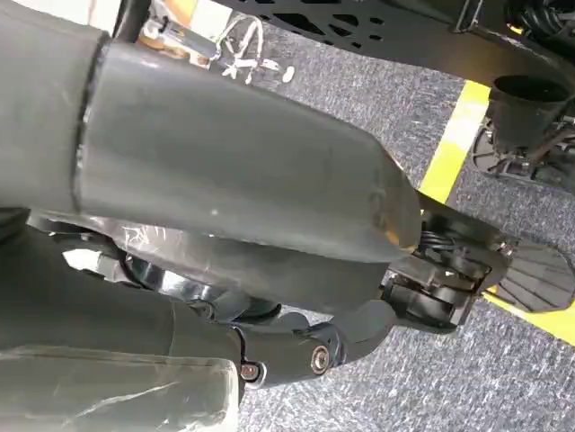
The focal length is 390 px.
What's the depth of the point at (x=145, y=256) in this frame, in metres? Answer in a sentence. The photo places the point at (x=145, y=256) at a depth of 0.198 m.
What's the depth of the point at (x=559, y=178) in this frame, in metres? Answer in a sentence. The photo places the point at (x=559, y=178) at a depth of 0.477 m.
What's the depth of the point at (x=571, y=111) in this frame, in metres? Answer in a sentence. The photo places the point at (x=571, y=111) at a depth of 0.278 m.
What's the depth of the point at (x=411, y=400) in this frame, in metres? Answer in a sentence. The photo places the point at (x=411, y=400) at a depth of 0.545 m.
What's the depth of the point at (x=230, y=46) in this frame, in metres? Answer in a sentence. The photo places the point at (x=230, y=46) at a depth of 1.054 m.
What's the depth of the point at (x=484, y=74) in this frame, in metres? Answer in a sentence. The photo places the point at (x=484, y=74) at a depth of 0.233 m.
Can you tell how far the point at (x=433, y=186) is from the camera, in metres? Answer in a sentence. The camera is separated from the point at (x=433, y=186) by 0.606 m.
